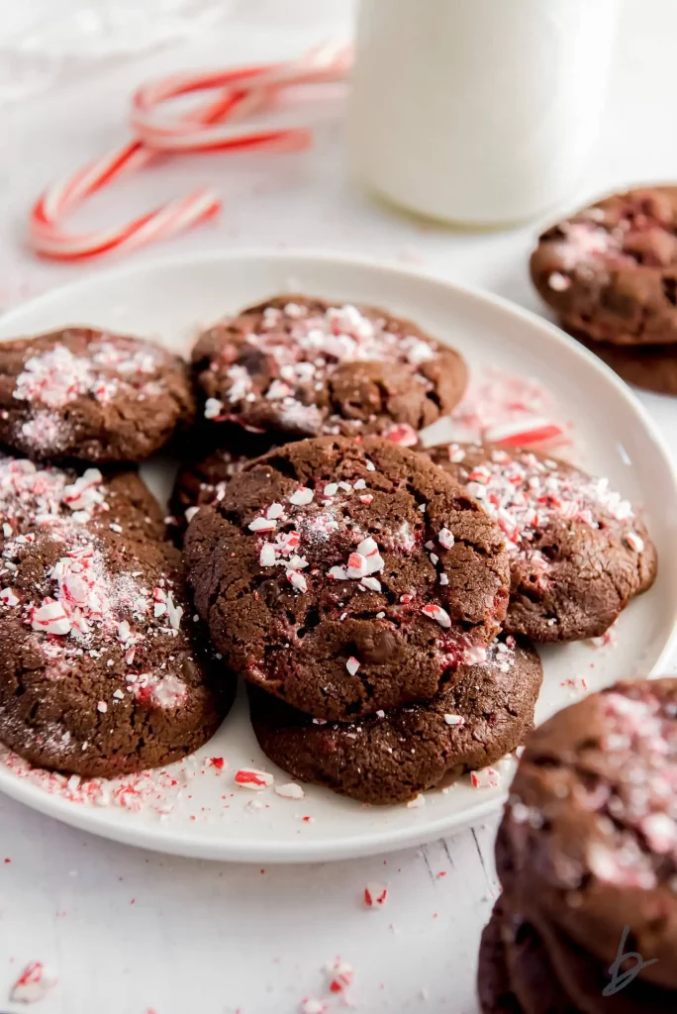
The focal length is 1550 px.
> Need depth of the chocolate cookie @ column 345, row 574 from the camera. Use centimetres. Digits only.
35.1
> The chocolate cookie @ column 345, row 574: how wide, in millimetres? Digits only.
74
